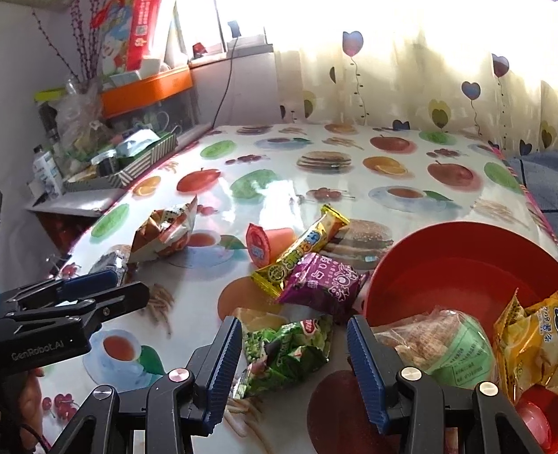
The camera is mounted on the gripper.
- Estimate the true distance between the green snack pack at <290, 349> and the green label at <448, 344>. No need to be exact.
- 11 cm
- Which one is closer up, the green snack pack at <290, 349> or the green label at <448, 344>?
- the green label
- Give me the range from the camera to pixel <460, 300>. No need to be exact.
- 21 cm
- Is it the case that pixel <399, 331> is closer to the camera than pixel <396, 127>?
- yep
- Pixel <424, 75> vs pixel <89, 119>: is the first one farther from the camera?
- nope
- What is the depth value of pixel <252, 161>? No need to be exact.
- 50 cm
- What distance separates pixel <195, 424> from the camera? No need to be exact.
- 6 cm
- Judging from the image, how far is pixel <460, 300> from pixel <396, 127>? No need to be exact.
- 49 cm
